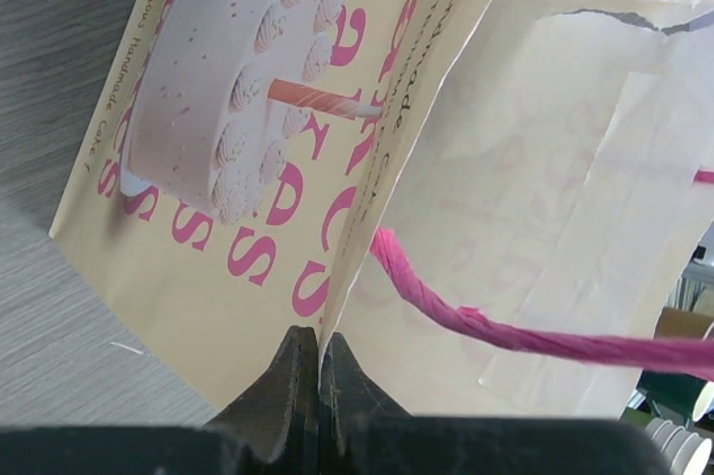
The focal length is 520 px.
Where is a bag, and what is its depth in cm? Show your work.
Position in the image: (549, 149)
Edges: (68, 185), (693, 185)
Apparent size = 693 - 68 = 625 px
True size: about 30.5 cm
Depth = focal length * true size / apparent size = 520 * 30.5 / 625 = 25.4 cm
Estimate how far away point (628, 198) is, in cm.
22.6
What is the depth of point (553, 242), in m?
0.23
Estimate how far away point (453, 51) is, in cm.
11.2
